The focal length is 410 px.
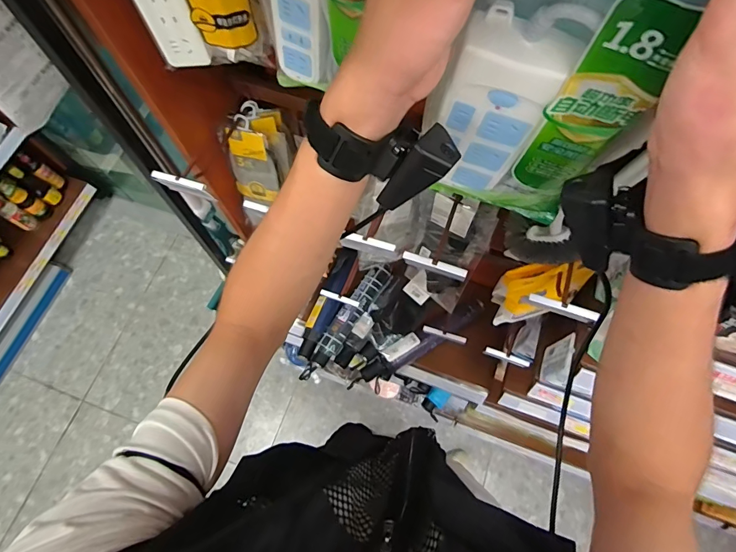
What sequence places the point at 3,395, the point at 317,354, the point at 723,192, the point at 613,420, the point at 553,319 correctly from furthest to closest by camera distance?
the point at 3,395 > the point at 317,354 > the point at 553,319 > the point at 613,420 > the point at 723,192

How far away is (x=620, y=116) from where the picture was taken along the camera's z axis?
256 millimetres

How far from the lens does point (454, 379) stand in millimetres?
1051

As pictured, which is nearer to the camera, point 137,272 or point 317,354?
point 317,354

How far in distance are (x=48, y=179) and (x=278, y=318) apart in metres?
1.823

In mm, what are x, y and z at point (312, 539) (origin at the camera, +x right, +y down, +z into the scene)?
(-38, 177, 278)

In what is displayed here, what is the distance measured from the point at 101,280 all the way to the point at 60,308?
185mm

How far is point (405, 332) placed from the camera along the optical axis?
3.463ft

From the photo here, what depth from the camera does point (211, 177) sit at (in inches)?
28.06

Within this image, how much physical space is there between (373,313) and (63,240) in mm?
1522

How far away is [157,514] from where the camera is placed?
0.879 feet

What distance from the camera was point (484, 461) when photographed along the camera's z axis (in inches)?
61.88

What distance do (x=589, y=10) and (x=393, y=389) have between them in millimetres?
1195

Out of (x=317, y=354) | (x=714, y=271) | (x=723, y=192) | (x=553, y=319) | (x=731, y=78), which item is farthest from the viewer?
(x=317, y=354)

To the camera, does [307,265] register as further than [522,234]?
No

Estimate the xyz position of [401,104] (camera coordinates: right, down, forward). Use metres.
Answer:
(0.021, -0.108, 0.261)

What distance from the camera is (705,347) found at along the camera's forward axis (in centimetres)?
27.7

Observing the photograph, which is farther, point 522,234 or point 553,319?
point 553,319

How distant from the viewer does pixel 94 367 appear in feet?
5.436

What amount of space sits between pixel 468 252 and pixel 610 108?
47.7cm

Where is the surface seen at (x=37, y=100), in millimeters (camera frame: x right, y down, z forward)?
(-377, -201, 472)

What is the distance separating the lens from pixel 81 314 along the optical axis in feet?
5.684

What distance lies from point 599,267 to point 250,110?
1.909 feet
